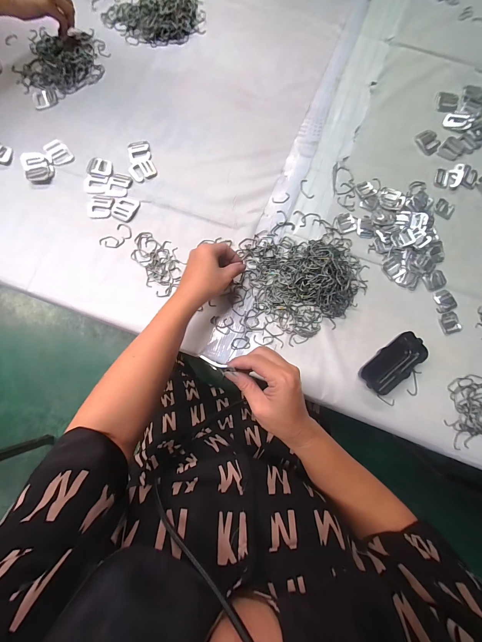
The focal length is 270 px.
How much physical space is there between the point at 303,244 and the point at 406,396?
0.304 m

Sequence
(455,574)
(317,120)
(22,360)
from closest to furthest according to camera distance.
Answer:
(455,574)
(317,120)
(22,360)

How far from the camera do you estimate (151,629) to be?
150 mm

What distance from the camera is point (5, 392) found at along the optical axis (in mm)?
1243

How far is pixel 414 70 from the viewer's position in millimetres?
568

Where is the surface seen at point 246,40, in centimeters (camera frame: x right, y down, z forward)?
(1.1, -62.1, 59.7)

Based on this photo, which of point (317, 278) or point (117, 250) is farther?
point (117, 250)

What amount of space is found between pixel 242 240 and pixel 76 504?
0.416 m

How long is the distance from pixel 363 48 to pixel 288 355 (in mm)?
692

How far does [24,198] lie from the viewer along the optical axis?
1.668 ft

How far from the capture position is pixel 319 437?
0.309 m

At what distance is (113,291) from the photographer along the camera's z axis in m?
0.468

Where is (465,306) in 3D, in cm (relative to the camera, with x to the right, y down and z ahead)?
(38.4, -2.5, 46.1)

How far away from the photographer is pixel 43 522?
0.663 ft

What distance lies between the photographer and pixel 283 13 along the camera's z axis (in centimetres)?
60.5

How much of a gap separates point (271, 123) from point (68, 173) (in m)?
0.410

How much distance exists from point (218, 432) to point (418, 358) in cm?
34.5

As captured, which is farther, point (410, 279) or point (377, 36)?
point (377, 36)

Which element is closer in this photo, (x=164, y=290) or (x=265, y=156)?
(x=164, y=290)

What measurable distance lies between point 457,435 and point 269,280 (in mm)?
387

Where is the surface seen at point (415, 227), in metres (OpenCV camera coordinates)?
(0.308, -0.166, 0.475)

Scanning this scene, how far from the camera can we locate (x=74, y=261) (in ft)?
1.571

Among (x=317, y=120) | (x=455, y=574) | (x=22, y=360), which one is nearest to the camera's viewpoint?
(x=455, y=574)
